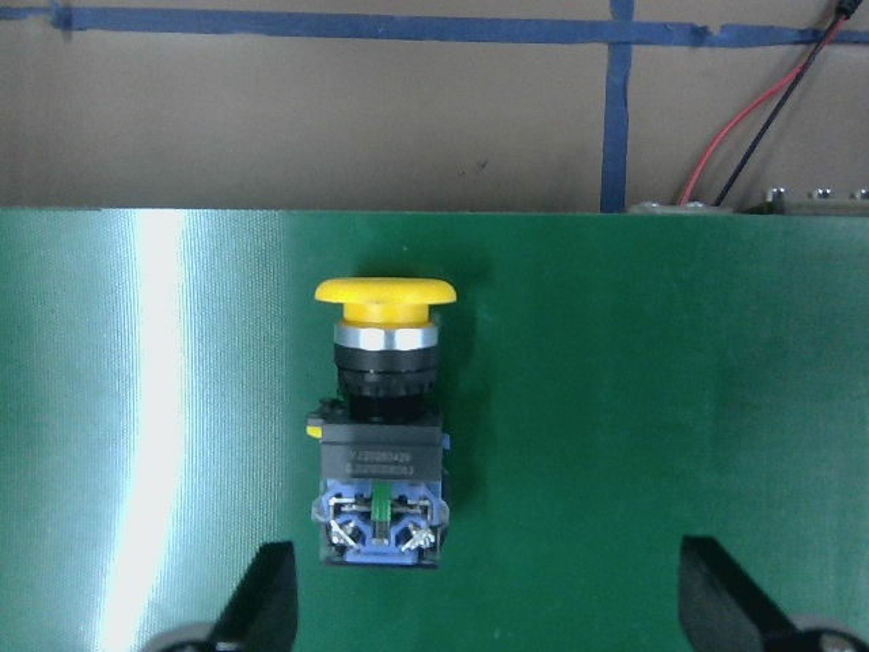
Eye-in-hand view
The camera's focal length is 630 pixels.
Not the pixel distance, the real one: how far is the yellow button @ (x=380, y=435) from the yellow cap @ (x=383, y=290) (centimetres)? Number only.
4.1

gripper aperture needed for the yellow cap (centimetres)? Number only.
1.5

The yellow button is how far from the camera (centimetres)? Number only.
17.6

